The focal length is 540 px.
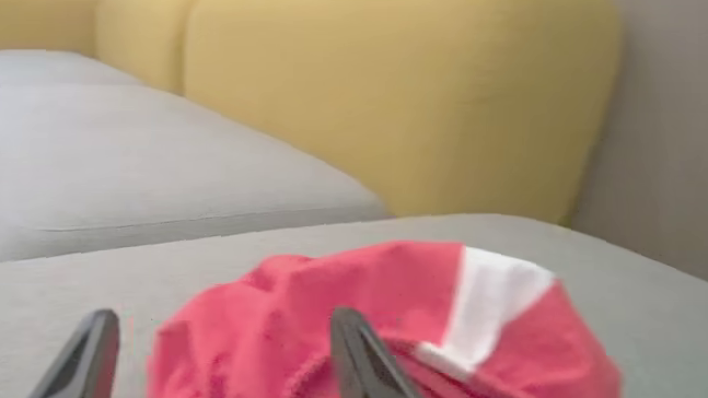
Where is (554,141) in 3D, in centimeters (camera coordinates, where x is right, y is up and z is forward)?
(28.8, 7.9, 90.4)

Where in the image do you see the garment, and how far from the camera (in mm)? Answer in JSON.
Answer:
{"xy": [265, 358], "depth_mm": 199}

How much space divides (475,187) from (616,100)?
297 mm

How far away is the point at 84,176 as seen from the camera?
65.4cm

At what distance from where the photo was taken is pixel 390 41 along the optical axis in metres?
0.91

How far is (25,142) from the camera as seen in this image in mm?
790

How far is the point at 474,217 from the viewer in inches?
27.39

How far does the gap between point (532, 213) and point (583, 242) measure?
289 mm

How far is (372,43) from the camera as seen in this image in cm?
94.0

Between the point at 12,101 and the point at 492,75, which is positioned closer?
the point at 492,75

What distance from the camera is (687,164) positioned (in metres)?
0.90

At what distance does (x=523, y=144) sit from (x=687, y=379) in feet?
1.73

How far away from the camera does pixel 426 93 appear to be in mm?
853

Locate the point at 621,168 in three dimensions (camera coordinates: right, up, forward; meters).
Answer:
(0.411, 0.040, 0.973)

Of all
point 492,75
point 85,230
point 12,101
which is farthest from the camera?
point 12,101

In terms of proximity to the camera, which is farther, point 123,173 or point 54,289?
point 123,173

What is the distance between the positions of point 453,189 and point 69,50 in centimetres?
233.4

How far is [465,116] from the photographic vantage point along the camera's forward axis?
32.30 inches
